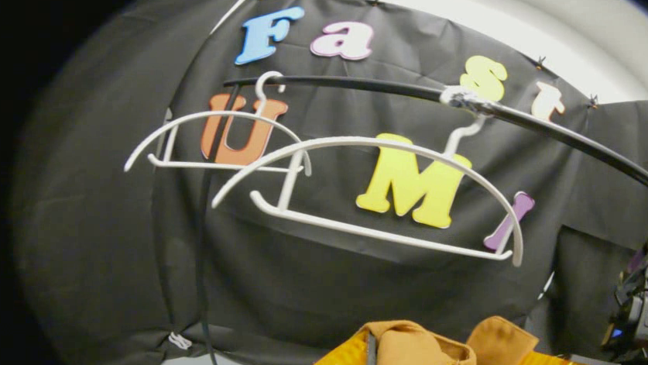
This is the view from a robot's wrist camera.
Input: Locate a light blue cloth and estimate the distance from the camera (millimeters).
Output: This image doesn't seem to have a light blue cloth in it.
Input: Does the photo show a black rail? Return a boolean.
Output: true
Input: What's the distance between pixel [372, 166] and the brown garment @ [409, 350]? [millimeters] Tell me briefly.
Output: Straight-line distance, pixel [372, 166] to the brown garment @ [409, 350]: 719 mm.
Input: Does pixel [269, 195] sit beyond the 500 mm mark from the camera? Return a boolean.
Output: true
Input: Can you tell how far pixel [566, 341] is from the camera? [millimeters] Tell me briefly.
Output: Pixel [566, 341] lies at roughly 411 mm from the camera.
